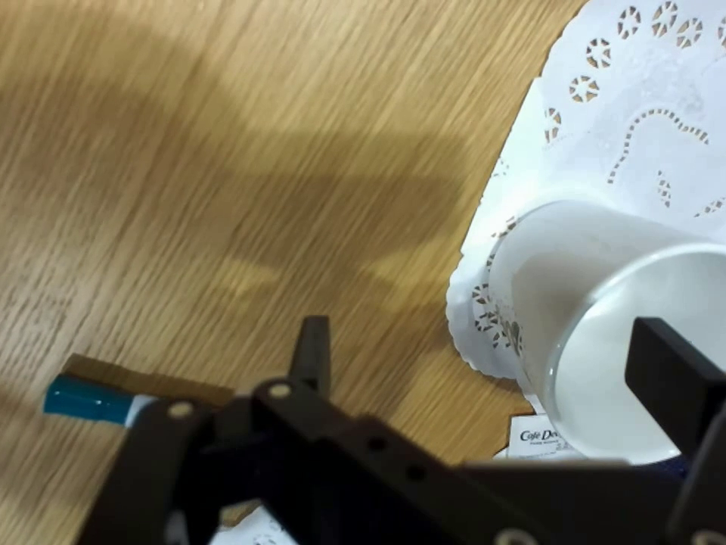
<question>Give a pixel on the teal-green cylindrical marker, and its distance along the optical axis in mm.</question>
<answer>(85, 400), 248 millimeters</answer>
